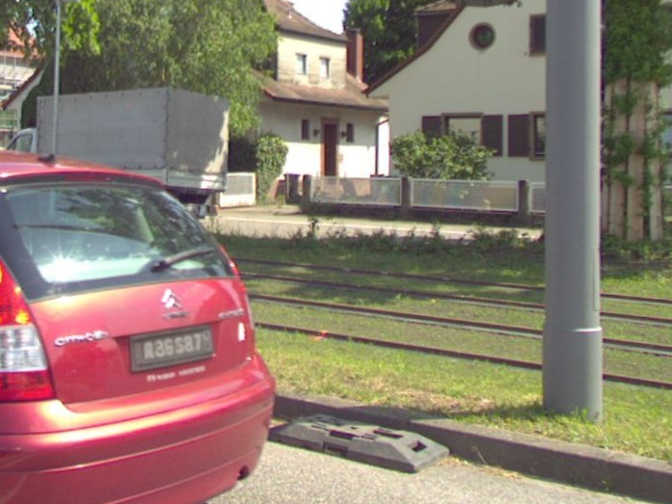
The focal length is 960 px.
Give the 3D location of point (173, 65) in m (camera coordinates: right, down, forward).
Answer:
(-4.66, -5.26, 27.61)

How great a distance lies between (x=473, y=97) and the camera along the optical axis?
1186 inches

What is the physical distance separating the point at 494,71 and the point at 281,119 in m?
8.40

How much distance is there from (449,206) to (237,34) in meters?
8.59

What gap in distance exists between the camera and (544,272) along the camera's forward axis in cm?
567

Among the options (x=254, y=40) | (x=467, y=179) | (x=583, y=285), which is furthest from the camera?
(x=254, y=40)

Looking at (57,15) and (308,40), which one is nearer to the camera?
(57,15)

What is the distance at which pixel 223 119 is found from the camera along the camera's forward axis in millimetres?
19963

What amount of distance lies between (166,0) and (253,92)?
16.1 ft

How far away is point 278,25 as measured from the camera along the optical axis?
31.7 m

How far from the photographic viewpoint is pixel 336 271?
13225 millimetres

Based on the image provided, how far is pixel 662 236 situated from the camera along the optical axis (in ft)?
48.3

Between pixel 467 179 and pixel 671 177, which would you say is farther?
pixel 467 179

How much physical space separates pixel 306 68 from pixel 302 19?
9.15 feet

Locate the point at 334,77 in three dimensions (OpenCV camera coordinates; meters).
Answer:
(-0.09, -6.71, 38.74)

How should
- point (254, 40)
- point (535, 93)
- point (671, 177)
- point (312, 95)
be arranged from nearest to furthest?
point (671, 177), point (535, 93), point (254, 40), point (312, 95)

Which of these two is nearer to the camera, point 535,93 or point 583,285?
point 583,285

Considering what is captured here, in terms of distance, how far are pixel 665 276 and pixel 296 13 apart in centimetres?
2810

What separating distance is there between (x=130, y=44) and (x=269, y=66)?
8.71 meters

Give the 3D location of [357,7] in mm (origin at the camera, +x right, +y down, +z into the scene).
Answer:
(1024, -11567, 47482)

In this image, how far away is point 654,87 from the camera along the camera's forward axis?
14.7m

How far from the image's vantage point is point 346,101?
125 ft

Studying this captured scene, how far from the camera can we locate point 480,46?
98.5 feet
